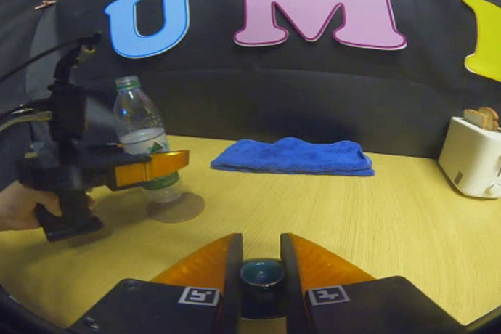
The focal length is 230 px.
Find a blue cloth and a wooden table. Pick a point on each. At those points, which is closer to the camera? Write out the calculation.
Blue cloth: at (293, 156), depth ≈ 51.5 cm
Wooden table: at (375, 227), depth ≈ 29.6 cm
Depths: 29.6 < 51.5
Closer to the camera: wooden table
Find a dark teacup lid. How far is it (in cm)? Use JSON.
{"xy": [261, 274], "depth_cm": 10.2}
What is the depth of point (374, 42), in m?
0.402
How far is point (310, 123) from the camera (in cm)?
55.9
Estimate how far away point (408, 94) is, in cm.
44.0
